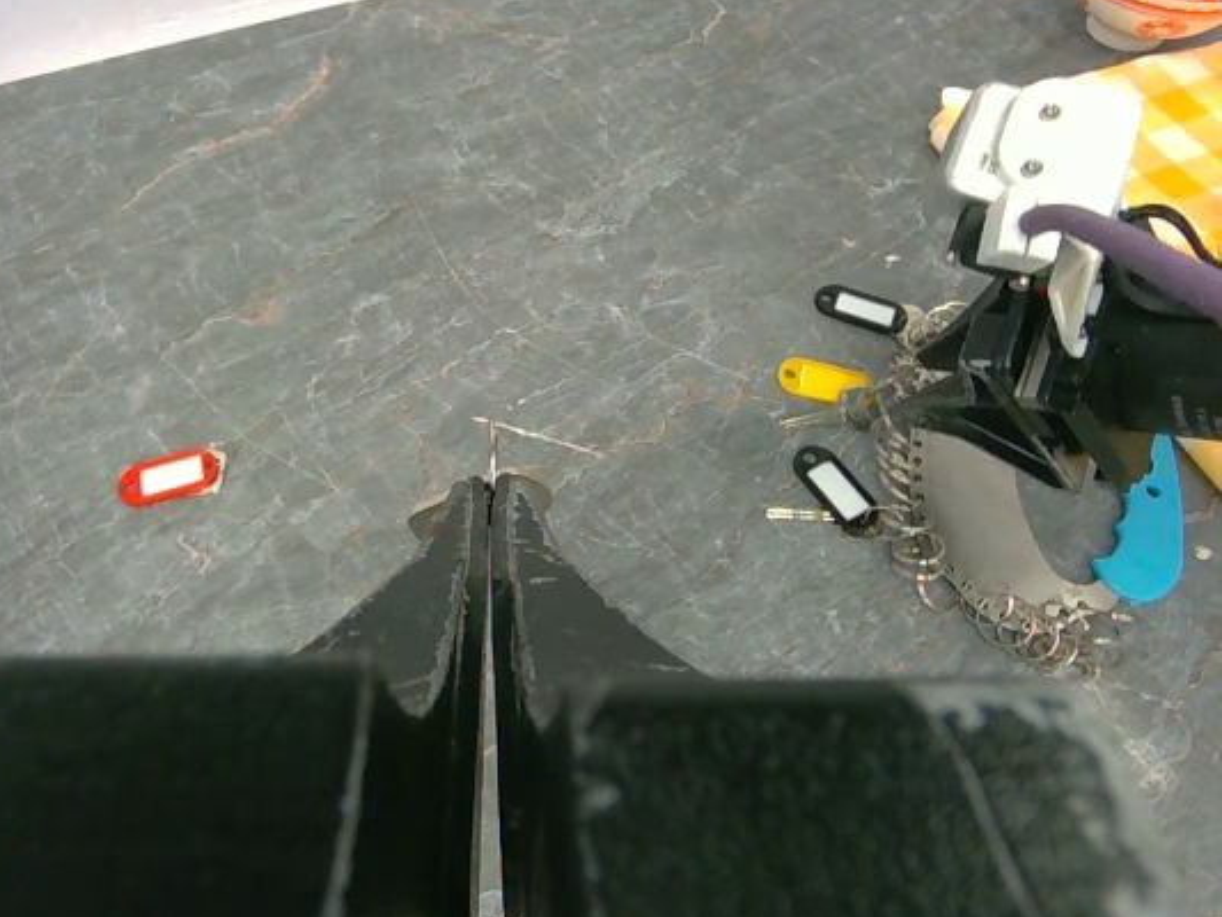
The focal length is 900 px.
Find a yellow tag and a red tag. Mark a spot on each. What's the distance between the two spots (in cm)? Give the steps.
Yellow tag: at (812, 379), depth ≈ 45.7 cm
Red tag: at (175, 475), depth ≈ 43.6 cm
Difference in the image plane ≈ 32.0 cm
Depth difference = 45.7 - 43.6 = 2.1 cm
Total distance = sqrt(difference in the image plane^2 + depth difference^2) = sqrt(32.0^2 + 2.1^2) = 32.1 cm
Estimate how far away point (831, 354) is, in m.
0.468
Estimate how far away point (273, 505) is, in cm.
43.1
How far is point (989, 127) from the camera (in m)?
0.260
